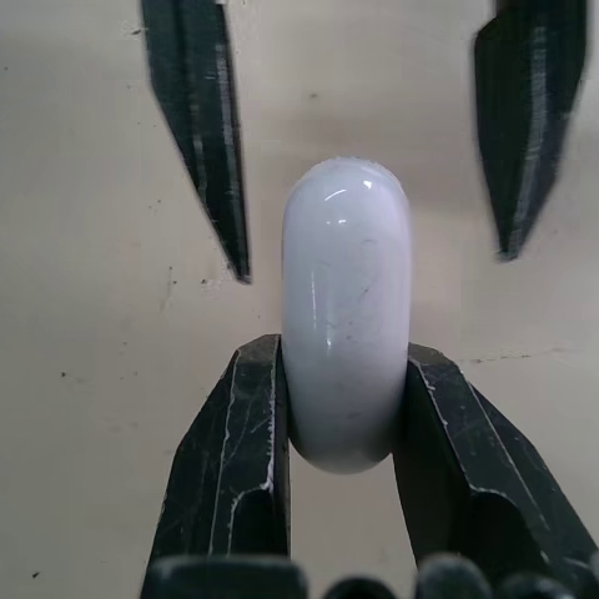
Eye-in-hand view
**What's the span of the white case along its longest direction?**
5.1 centimeters.

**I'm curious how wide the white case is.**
2.0 centimeters.

